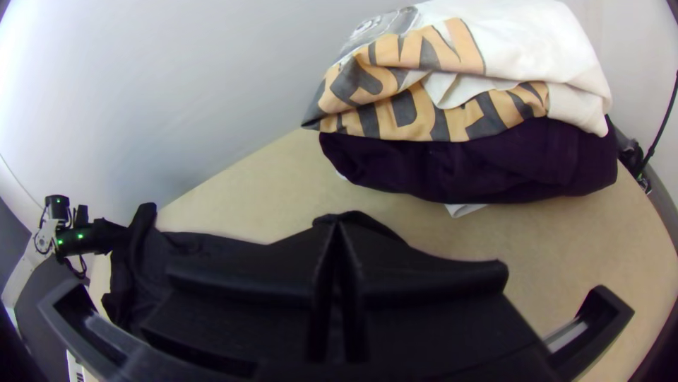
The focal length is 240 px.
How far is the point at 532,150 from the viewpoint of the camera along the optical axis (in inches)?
5.95

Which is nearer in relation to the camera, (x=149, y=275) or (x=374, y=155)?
(x=374, y=155)

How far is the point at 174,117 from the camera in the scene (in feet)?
1.44

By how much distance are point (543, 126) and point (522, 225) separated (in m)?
0.09

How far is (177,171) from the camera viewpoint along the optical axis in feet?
1.72

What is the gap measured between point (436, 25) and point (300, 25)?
0.32 m

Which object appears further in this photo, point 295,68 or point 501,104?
point 295,68

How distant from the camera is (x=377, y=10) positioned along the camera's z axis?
41.8 centimetres

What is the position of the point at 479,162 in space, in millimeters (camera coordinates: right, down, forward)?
(115, 0, 176)

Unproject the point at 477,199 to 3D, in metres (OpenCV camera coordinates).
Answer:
(0.123, 0.034, 0.190)

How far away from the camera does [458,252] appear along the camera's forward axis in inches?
7.43

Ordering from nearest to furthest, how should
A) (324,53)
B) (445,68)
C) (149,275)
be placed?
(445,68), (149,275), (324,53)

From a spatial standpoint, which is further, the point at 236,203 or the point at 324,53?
the point at 324,53

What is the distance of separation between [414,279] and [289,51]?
47.5 cm

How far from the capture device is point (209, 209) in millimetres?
360

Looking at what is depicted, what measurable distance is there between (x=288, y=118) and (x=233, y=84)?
0.14 meters

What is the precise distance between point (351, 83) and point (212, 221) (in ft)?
1.00

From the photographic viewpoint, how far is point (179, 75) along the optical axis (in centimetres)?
39.1

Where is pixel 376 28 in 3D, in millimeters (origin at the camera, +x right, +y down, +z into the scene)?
(38, -137, 221)

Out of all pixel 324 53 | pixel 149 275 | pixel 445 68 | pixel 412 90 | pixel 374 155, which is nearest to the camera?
pixel 445 68

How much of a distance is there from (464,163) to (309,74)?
38.5 centimetres

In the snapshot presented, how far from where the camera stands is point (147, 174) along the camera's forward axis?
0.50 m

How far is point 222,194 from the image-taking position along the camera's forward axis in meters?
0.37
